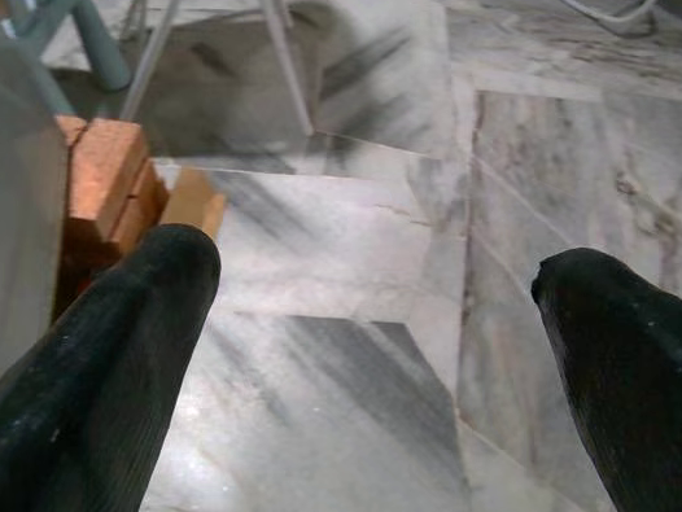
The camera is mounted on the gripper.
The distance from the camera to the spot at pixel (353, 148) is 1069 millimeters.
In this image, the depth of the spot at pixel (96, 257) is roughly 801 millimeters.
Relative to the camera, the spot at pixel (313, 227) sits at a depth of 958 millimeters.
